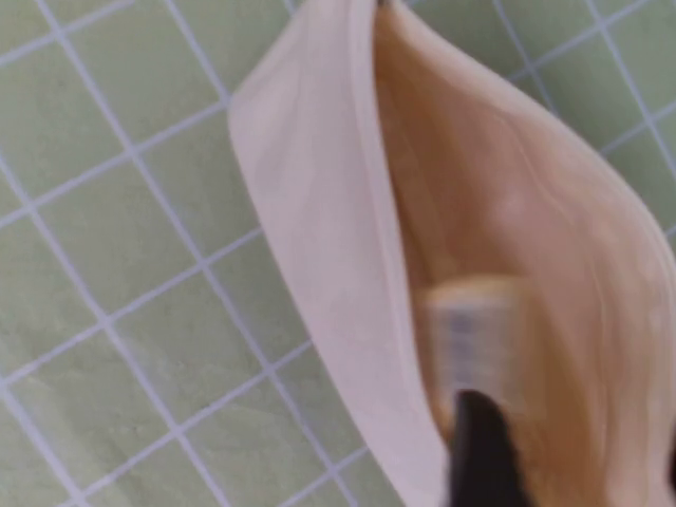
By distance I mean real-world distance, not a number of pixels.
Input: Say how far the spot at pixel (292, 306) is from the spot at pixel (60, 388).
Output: The distance is about 0.089 m.
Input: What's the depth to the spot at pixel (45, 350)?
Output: 0.232 m.
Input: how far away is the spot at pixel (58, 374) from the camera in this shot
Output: Looks like 0.233 m.
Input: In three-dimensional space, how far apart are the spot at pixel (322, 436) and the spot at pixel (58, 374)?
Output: Around 0.103 m.
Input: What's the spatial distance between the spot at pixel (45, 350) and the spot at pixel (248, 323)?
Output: Approximately 0.073 m.
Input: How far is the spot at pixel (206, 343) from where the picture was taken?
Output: It's roughly 0.245 m from the lens.
